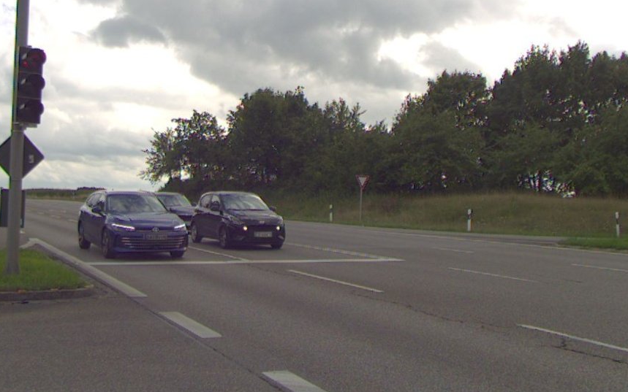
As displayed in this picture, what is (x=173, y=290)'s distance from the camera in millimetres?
10215

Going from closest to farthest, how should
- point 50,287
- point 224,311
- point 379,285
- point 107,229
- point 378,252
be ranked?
point 224,311
point 50,287
point 379,285
point 107,229
point 378,252

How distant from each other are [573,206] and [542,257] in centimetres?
2414

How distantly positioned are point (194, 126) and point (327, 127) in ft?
47.5

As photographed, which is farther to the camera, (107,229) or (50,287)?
(107,229)

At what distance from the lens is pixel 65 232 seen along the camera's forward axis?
858 inches

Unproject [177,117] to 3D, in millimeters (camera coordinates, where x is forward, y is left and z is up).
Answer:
(74686, 14511, 8045)

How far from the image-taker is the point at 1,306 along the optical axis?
844 cm

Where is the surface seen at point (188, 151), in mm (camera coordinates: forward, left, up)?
(78069, 13833, 4703)

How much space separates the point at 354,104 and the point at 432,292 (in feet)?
198

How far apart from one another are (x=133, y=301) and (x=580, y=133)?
4525cm

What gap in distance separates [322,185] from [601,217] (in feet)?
79.2

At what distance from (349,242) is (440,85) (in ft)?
149

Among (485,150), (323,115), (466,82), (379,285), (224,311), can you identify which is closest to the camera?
(224,311)

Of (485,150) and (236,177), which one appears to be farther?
(236,177)

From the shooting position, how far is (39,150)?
10.9 metres

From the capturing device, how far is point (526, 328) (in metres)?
8.44

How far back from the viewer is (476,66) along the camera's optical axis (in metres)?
65.8

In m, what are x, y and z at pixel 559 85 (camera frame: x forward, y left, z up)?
(59.43, -18.75, 8.27)

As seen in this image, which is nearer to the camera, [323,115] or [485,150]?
[485,150]

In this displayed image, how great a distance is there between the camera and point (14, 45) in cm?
1026

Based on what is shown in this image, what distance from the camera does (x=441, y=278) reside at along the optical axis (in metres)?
12.6

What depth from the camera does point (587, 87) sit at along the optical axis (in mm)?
58258
